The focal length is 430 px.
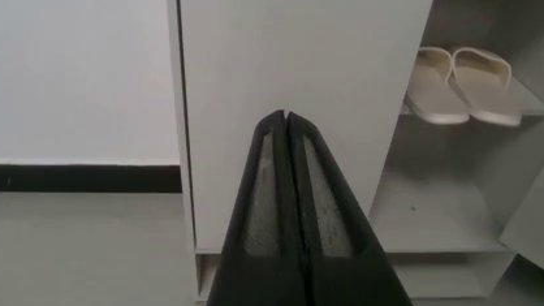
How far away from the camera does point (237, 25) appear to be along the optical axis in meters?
0.36

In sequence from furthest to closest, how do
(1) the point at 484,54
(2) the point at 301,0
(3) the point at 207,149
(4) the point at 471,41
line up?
1. (4) the point at 471,41
2. (1) the point at 484,54
3. (3) the point at 207,149
4. (2) the point at 301,0

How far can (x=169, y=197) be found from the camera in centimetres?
79.9

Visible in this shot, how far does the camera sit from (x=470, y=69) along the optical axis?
566 mm

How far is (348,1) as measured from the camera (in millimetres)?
362

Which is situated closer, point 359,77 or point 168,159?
point 359,77

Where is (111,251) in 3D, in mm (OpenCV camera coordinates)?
(-273, 168, 712)

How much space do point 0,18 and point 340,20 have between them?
0.51 metres

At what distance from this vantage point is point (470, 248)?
0.62 m

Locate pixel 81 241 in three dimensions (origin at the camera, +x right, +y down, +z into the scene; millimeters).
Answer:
(-330, 153, 722)

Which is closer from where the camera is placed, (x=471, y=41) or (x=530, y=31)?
(x=530, y=31)

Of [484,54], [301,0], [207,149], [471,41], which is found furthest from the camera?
[471,41]

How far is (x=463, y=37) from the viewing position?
67.6 centimetres

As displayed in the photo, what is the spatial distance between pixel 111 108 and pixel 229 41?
1.311ft

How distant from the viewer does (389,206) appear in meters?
0.66

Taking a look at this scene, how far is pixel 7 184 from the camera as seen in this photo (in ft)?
2.50

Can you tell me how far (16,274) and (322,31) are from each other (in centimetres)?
62.5

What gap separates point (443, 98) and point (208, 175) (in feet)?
0.96

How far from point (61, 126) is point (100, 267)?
0.807 feet

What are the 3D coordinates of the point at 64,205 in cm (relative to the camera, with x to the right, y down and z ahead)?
(-38.5, 9.7, 77.1)

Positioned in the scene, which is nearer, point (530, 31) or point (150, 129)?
point (530, 31)

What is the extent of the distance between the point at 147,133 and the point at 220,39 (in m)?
0.41

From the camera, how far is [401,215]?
2.145 feet
